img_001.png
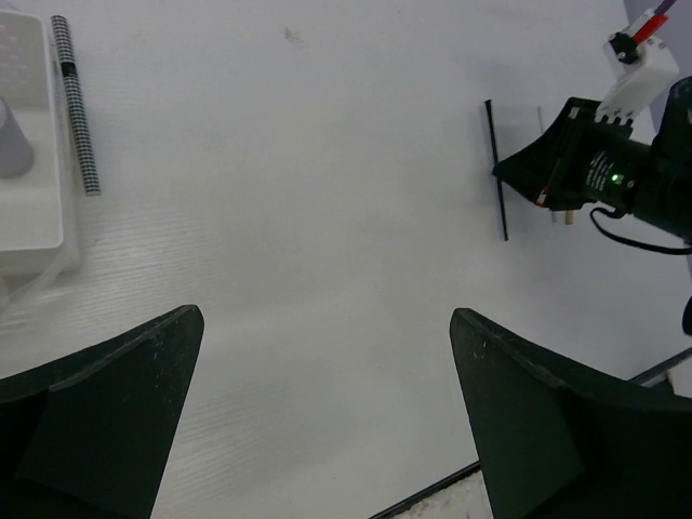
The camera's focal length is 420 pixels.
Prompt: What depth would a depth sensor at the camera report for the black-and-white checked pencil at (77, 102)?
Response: 29.5cm

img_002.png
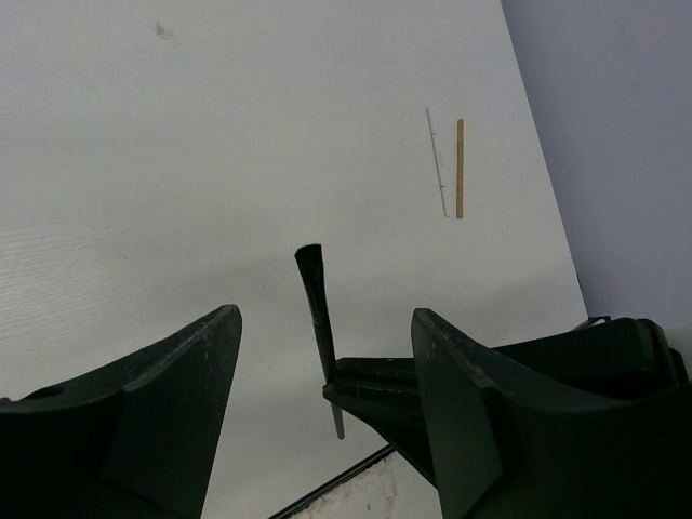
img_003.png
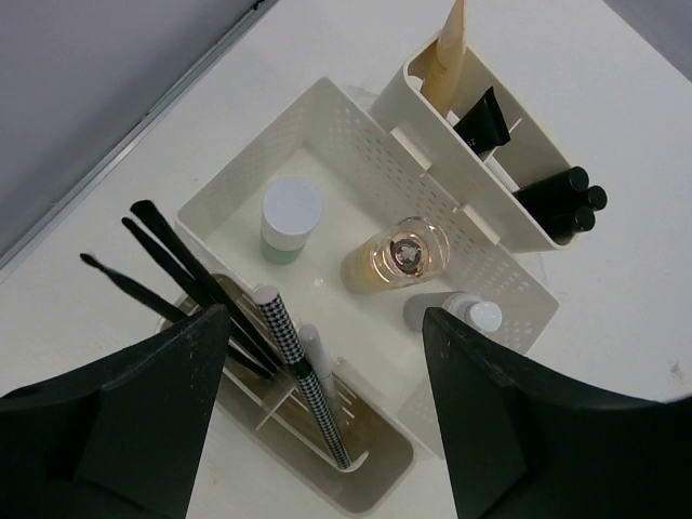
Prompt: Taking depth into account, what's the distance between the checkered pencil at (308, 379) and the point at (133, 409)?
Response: 9.8cm

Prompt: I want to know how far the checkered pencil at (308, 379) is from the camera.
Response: 17.5cm

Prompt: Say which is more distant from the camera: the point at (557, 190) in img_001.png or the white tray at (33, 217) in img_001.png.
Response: the point at (557, 190) in img_001.png

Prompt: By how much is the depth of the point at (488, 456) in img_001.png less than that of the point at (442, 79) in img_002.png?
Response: 48.8cm

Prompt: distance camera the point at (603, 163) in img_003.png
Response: 39.0cm

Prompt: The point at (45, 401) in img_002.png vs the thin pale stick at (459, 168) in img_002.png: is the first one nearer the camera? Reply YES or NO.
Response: YES

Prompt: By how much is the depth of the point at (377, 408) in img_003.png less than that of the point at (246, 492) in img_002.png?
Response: 16.1cm

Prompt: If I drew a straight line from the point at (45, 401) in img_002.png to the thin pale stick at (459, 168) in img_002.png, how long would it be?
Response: 58.4cm

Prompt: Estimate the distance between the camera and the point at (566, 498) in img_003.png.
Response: 6.2cm

